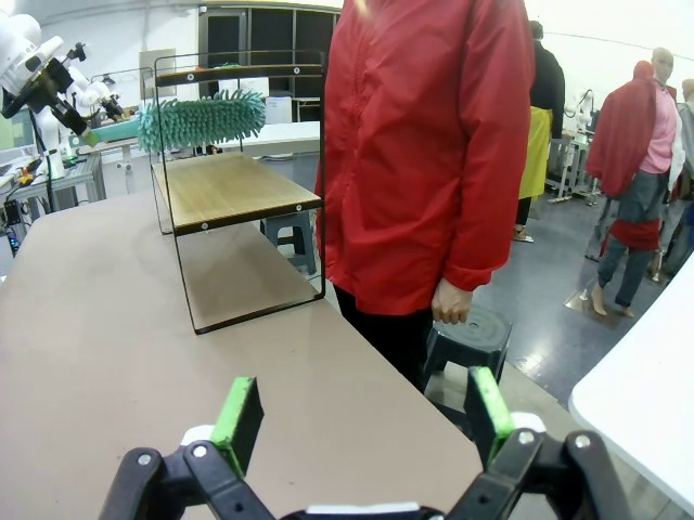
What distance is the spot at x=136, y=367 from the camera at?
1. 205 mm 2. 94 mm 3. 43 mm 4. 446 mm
4.
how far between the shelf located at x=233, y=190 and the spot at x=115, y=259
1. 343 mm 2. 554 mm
1.
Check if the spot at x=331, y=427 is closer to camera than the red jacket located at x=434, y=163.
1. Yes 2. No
1.
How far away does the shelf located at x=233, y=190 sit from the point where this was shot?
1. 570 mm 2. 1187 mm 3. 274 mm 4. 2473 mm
1.
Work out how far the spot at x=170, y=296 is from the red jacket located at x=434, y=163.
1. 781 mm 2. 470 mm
2.
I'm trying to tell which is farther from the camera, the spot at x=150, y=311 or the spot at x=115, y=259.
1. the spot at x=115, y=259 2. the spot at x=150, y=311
1.
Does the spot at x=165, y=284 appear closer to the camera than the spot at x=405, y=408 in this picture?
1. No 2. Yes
1.
